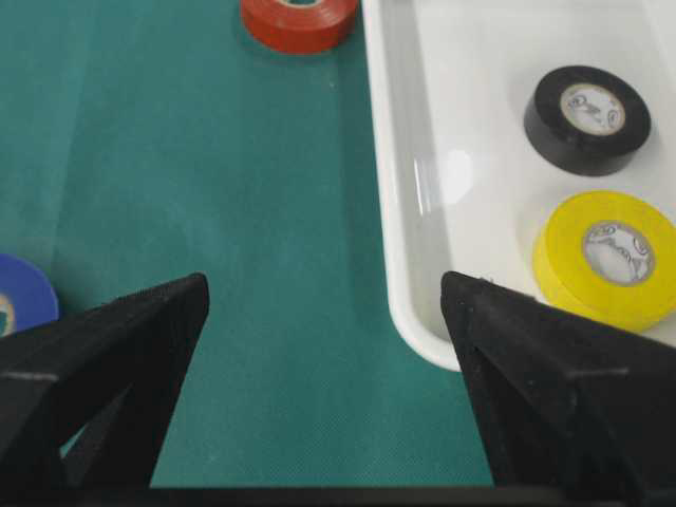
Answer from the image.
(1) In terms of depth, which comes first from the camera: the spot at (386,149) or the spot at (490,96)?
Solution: the spot at (386,149)
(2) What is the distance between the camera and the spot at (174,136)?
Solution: 14.5 inches
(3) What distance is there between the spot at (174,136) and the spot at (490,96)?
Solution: 7.1 inches
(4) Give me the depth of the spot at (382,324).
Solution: 12.9 inches
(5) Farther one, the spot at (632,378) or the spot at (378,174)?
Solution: the spot at (378,174)
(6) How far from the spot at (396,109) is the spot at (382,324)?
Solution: 4.5 inches
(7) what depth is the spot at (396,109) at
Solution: 14.1 inches
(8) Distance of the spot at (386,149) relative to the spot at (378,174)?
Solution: 0.5 inches
